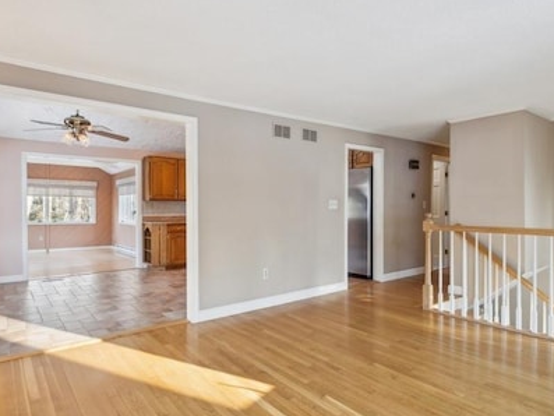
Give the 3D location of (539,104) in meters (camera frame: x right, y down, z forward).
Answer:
(3.05, -1.22, 4.48)

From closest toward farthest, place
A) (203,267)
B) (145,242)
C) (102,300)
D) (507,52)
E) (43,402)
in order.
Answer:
1. (43,402)
2. (507,52)
3. (203,267)
4. (102,300)
5. (145,242)

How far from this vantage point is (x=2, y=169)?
18.9 feet

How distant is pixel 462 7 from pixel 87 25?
7.63 feet

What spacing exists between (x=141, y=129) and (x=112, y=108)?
236cm

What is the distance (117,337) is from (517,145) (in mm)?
5020

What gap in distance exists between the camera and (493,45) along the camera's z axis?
2783 millimetres

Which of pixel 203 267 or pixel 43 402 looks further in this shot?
pixel 203 267

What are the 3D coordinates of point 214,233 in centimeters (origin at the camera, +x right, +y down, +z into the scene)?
(-71, 28, 402)

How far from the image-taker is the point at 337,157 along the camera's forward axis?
5.26 m

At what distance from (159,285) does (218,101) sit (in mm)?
3162

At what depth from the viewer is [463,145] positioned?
5.16m

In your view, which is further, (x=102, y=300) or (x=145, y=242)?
(x=145, y=242)

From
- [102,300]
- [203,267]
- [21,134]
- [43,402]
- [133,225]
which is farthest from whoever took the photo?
[133,225]

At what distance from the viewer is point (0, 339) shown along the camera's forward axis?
3.23m

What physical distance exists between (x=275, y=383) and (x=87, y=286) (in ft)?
13.5

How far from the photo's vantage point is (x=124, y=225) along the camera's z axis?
10.2 meters

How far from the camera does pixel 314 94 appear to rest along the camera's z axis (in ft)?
12.8

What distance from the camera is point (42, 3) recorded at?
203 centimetres

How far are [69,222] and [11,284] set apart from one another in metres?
5.18

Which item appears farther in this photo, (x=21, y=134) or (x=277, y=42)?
(x=21, y=134)

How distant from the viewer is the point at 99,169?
421 inches

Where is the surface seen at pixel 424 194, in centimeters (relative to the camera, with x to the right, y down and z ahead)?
(262, -24, 675)
